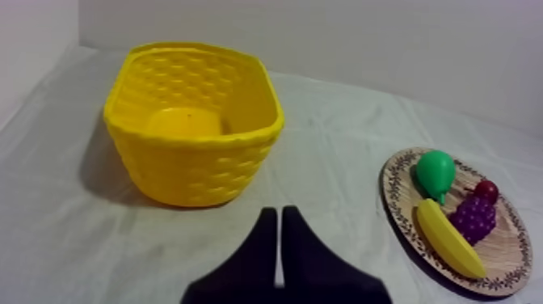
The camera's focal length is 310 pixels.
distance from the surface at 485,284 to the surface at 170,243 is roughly 412 millimetres
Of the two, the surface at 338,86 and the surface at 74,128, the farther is the surface at 338,86.
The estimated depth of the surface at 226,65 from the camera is 464 millimetres.
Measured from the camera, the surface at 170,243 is 308 millimetres away.
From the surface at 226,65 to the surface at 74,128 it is 256 millimetres.
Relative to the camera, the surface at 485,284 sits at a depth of 330 millimetres.
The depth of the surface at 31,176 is 315 millimetres.
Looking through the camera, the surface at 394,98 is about 744 millimetres away.
